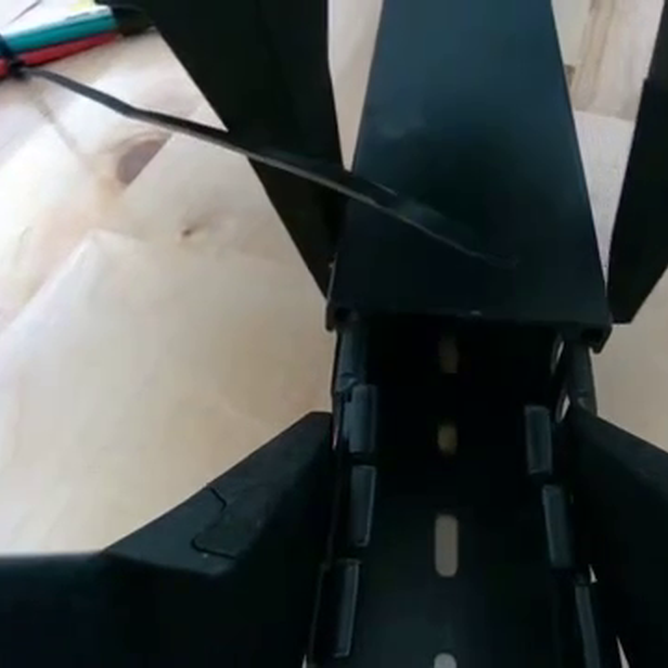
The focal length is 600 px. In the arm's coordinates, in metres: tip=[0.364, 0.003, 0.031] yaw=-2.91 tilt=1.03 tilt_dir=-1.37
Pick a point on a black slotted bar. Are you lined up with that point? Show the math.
Black slotted bar: pixel (444, 539)
Where the gripper would land, going straight down: (457, 445)
Error right in the image ≈ -0.004 m
Error up in the image ≈ -0.021 m
Image right, in the arm's axes = (cos(yaw), sin(yaw)) = (cos(-2.91), sin(-2.91)) = (-0.973, -0.230)
Image up, in the arm's axes = (-sin(yaw), cos(yaw)) = (0.230, -0.973)
Move = error right · image right + error up · image up = -0.004 · (-0.973, -0.230) + (-0.021) · (0.230, -0.973) = (-0.001, 0.021) m
New position = tip + move = (0.364, 0.003) + (-0.001, 0.021) = (0.363, 0.024) m
Distance to move = √((-0.001)² + 0.021²) = 0.021 m
Lined up (within 0.02 m)? 0.021 ≥ 0.02, so no
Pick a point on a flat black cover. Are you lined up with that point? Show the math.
Flat black cover: pixel (462, 167)
Where the gripper would land, going straight down: (457, 445)
Error right in the image ≈ 0.002 m
Error up in the image ≈ 0.050 m
Image right, in the arm's axes = (cos(yaw), sin(yaw)) = (cos(-2.91), sin(-2.91)) = (-0.973, -0.230)
Image up, in the arm's axes = (-sin(yaw), cos(yaw)) = (0.230, -0.973)
Move = error right · image right + error up · image up = 0.002 · (-0.973, -0.230) + 0.050 · (0.230, -0.973) = (0.010, -0.049) m
New position = tip + move = (0.364, 0.003) + (0.010, -0.049) = (0.374, -0.046) m
Distance to move = √(0.010² + (-0.049)²) = 0.050 m
Lined up (within 0.02 m)? 0.050 ≥ 0.02, so no
